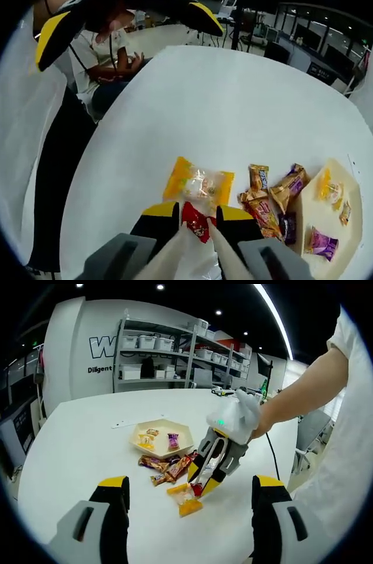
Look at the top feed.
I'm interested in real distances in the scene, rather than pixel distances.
Euclidean pixel (246, 37)–pixel (115, 174) ... 4476 mm
measured distance pixel (284, 244) to pixel (233, 195) ... 100 mm
straight-line distance pixel (181, 178) to pixel (131, 96) ... 213 mm
pixel (131, 96) distance from lens ... 268 mm
depth gap pixel (246, 37) vs pixel (181, 178) ... 2773 mm
viewer distance to pixel (115, 174) ... 168 mm
